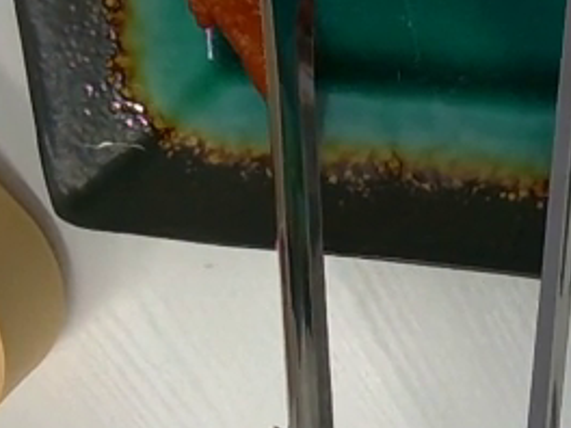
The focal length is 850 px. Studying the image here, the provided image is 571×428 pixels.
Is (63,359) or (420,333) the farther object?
(63,359)

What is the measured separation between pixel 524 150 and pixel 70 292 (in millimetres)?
151

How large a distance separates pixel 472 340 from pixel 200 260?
85 mm

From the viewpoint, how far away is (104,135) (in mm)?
232

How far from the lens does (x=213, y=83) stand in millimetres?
227

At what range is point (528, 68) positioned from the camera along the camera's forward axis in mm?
206

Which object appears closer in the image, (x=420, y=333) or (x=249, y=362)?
(x=420, y=333)

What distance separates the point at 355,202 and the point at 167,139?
2.03 inches

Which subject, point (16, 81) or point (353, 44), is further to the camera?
point (16, 81)

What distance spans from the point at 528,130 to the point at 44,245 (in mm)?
146

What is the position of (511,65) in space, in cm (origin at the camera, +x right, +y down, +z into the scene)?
(5.5, -3.6, 20.7)

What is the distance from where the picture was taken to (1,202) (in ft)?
0.86

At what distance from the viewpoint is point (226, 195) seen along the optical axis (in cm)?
22.8

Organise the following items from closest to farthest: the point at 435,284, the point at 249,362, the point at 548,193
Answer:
1. the point at 548,193
2. the point at 435,284
3. the point at 249,362

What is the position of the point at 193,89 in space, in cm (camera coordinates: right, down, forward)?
(-2.2, -3.1, 22.8)

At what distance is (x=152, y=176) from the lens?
0.23 m

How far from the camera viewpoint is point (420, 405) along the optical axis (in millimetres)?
259

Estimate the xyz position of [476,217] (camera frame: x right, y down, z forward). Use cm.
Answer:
(4.8, 0.1, 20.9)

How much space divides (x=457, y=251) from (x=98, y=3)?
0.347 ft

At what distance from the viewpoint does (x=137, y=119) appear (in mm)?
231

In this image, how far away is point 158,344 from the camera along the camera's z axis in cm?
27.8

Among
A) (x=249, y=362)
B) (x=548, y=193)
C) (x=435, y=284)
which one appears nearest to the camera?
(x=548, y=193)

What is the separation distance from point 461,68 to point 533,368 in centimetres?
9.0
